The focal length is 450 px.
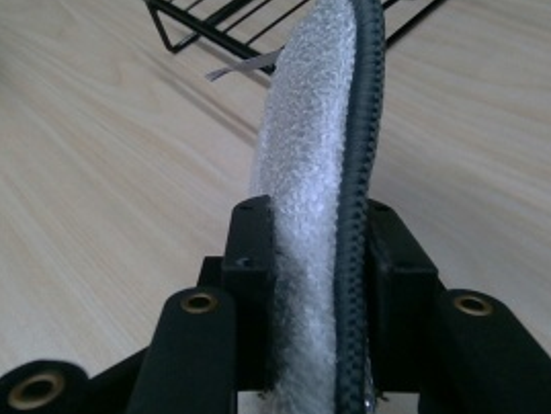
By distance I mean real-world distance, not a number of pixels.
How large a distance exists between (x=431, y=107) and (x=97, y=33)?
0.752 feet

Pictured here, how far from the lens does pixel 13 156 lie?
254mm

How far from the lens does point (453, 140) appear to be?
217mm

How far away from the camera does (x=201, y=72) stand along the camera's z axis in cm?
26.8

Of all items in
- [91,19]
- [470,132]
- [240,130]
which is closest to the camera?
[470,132]

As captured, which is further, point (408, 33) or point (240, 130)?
point (408, 33)

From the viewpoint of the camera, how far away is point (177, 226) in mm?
214

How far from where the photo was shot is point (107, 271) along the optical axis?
0.21 m

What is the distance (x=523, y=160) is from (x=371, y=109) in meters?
0.15

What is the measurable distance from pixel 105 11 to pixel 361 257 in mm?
314

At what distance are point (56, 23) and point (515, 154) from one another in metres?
0.31

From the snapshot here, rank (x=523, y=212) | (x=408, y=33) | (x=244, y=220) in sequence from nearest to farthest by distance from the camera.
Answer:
1. (x=244, y=220)
2. (x=523, y=212)
3. (x=408, y=33)

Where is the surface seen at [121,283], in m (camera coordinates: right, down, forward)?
(-0.070, 0.035, 0.202)

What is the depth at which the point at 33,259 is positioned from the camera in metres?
0.21

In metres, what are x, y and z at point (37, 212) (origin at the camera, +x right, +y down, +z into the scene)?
(-0.125, 0.003, 0.230)

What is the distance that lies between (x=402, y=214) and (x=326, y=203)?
0.12 m

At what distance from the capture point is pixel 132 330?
189 millimetres

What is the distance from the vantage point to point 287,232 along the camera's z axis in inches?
3.50

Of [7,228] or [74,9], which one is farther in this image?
[74,9]

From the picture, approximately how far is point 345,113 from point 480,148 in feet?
0.49

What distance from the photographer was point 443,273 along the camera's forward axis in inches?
7.24

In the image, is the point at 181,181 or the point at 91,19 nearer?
the point at 181,181

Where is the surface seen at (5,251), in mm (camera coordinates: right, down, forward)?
(-136, 22, 220)
